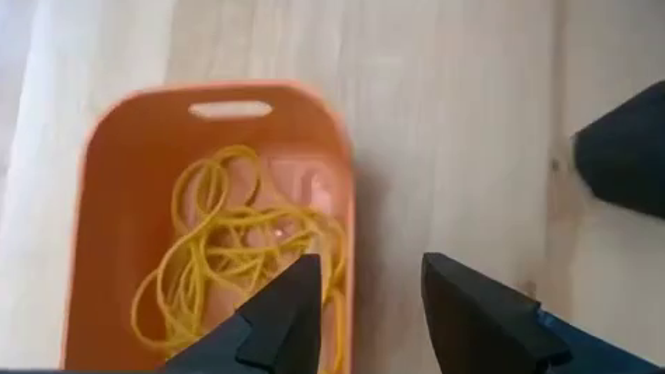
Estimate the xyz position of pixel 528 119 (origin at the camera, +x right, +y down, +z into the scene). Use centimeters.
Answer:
(8.4, -2.9, 19.6)

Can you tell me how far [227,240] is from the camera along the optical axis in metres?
0.211

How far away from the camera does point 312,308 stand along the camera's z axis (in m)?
0.088

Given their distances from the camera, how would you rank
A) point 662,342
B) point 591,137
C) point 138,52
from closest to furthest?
point 591,137
point 662,342
point 138,52

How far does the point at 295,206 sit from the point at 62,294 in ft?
0.444

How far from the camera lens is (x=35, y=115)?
0.834 ft

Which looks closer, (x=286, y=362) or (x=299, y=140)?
(x=286, y=362)

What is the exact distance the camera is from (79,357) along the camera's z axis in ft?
0.542

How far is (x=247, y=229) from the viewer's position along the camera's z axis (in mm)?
211

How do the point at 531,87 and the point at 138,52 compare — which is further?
the point at 138,52

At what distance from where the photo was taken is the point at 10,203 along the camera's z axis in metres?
0.249

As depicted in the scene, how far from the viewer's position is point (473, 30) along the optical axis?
20.8 centimetres

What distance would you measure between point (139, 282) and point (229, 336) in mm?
149

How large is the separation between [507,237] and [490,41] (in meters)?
0.088

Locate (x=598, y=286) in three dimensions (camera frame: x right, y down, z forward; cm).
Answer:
(10.6, 4.0, 18.0)

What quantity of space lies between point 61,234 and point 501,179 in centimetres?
22.3

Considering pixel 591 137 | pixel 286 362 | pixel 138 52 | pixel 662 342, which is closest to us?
pixel 286 362

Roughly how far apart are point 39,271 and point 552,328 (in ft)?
0.841

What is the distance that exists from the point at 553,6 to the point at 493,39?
29 millimetres

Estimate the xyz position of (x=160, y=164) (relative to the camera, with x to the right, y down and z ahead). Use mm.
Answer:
(-77, -10, 204)

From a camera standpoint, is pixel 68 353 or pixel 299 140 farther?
pixel 299 140

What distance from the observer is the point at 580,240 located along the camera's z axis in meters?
0.184

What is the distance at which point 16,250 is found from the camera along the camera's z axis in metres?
0.244
